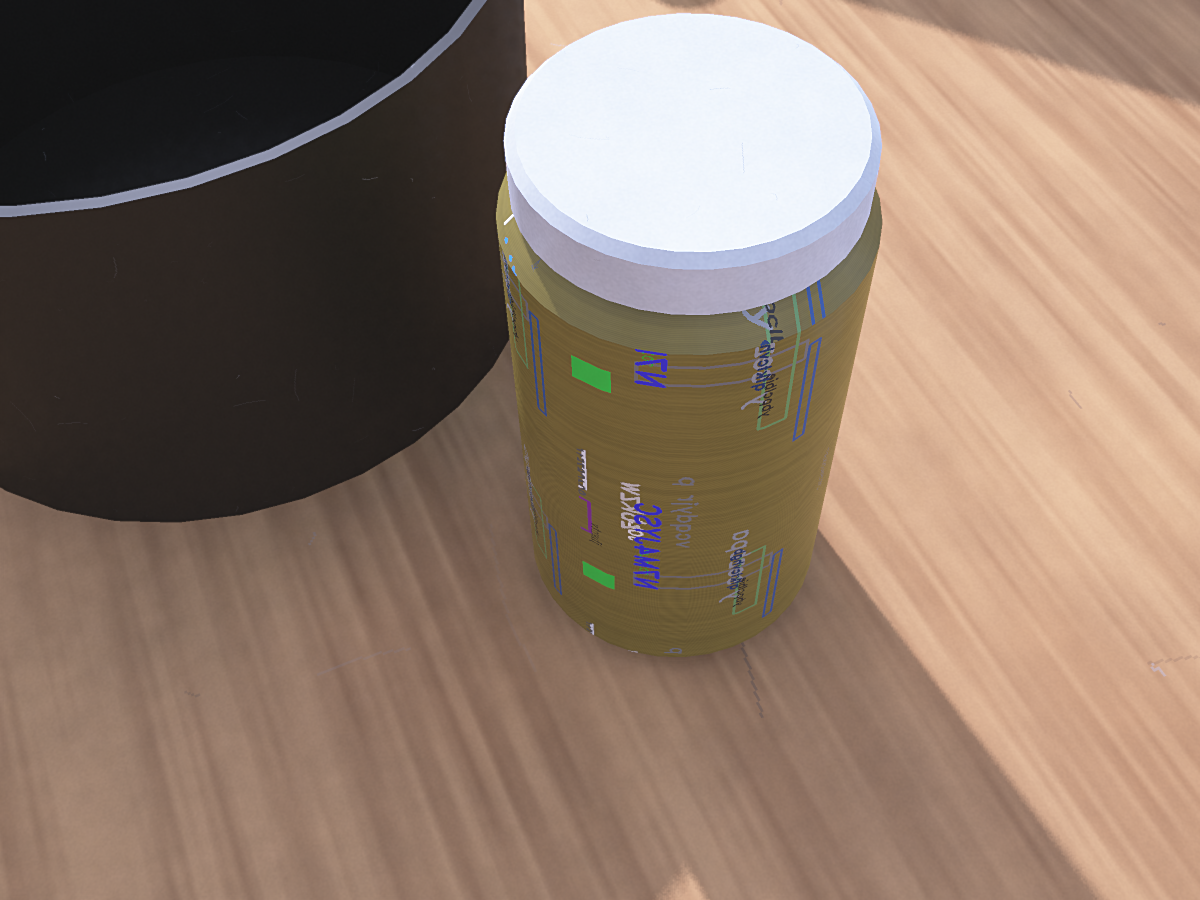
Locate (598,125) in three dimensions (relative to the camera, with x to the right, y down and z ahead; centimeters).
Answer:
(0.0, -5.7, 22.9)

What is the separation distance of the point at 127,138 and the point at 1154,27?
1.173 ft

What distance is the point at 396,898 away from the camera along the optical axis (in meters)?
0.29

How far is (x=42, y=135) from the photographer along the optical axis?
435 mm

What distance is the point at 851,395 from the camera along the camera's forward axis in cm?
37.0

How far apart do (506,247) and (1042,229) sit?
230mm

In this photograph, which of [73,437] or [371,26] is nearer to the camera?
[73,437]

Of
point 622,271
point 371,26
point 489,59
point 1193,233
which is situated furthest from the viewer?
point 371,26

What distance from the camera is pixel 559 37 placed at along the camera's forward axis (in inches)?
18.38

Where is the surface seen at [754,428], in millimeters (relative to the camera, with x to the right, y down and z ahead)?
(29, -4, 245)

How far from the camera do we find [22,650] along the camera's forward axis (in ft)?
1.08

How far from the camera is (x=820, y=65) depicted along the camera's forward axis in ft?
0.78

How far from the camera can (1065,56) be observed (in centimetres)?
45.6

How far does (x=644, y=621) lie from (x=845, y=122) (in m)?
0.13

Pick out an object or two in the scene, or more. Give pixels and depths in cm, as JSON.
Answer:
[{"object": "jar", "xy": [684, 318], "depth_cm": 22.3}]

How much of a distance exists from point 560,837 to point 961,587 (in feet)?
0.39

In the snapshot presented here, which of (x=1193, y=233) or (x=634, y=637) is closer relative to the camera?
(x=634, y=637)

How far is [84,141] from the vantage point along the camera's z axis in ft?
1.42
